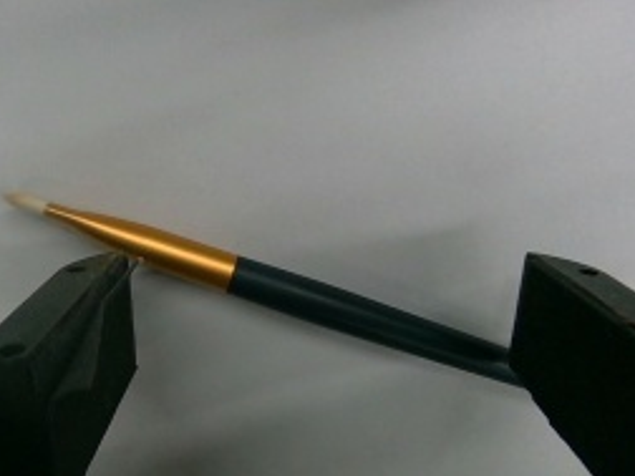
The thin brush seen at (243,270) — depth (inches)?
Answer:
about 4.0 in
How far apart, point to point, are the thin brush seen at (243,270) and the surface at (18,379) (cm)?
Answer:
about 4.9 cm
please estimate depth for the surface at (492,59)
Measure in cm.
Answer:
about 11.0 cm
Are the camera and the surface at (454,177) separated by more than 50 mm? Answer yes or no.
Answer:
yes
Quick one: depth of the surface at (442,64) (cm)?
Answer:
about 10.9 cm
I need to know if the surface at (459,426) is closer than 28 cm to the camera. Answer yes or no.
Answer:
yes
